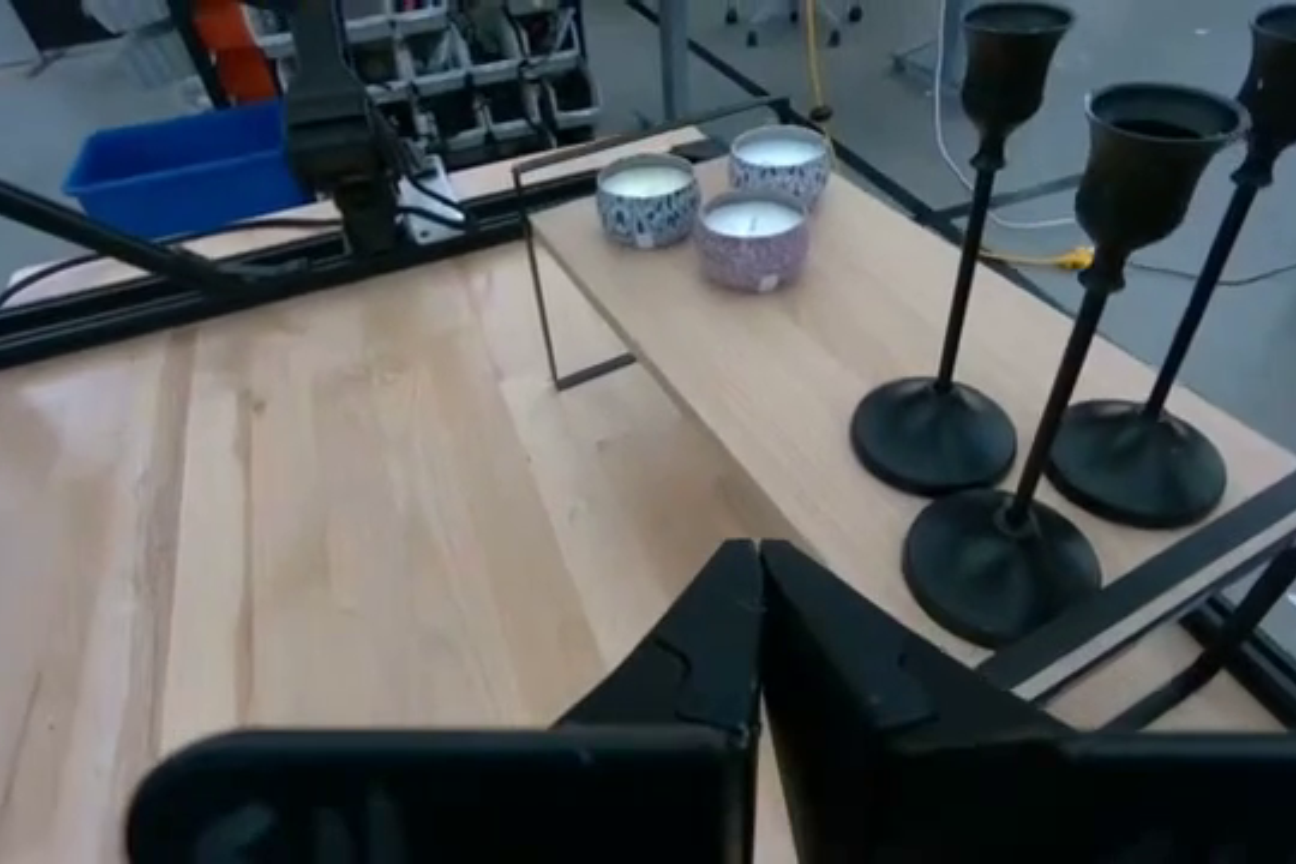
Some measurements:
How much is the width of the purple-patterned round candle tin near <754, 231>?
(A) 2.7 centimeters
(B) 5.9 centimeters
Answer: B
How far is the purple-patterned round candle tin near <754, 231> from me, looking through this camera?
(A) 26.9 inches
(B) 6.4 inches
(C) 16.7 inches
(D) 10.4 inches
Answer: C
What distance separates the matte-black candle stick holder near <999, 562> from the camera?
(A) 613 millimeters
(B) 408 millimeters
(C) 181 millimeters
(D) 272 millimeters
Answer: D
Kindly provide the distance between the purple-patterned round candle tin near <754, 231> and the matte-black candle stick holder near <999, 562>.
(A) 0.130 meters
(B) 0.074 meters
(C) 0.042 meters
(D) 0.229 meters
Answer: D
